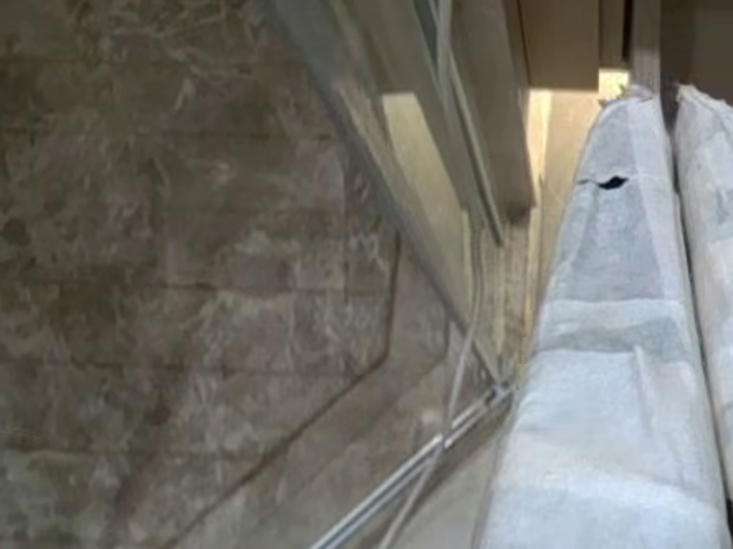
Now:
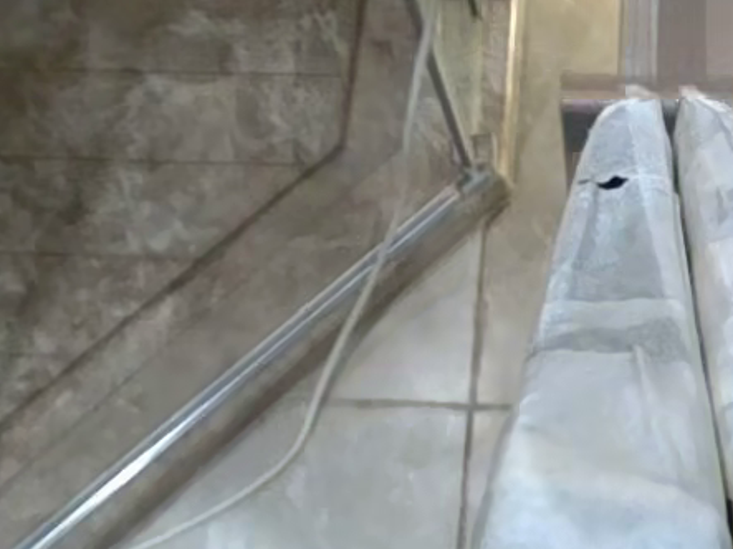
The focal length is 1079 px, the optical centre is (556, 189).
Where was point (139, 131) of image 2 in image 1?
[213, 341]
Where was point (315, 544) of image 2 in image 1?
out of view
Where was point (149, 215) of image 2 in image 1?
[223, 418]
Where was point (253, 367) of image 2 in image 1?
out of view
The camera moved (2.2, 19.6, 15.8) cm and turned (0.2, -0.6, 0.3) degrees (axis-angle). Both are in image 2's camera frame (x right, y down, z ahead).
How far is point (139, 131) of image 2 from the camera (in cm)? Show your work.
Match in image 1: (213, 341)
Lens distortion: small
Corrected for the turn = (213, 341) rotated by (-0.2, 0.6, -0.3) degrees = (226, 346)
Disparity in y = 346 - 131 = 215 px
Pixels from centre = 346 - 189 = 157 px
Depth = (focal length * move down - pixels from centre * move ahead) / disparity = (1079 * 19.6 - 157 * 15.8) / 215 = (21148.4 - 2480.6) / 215 = 18667.8 / 215 = 86.8 cm
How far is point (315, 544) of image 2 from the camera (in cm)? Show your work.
Match in image 1: out of view, so can't triangulate
Depth by eye: about 77.6 cm
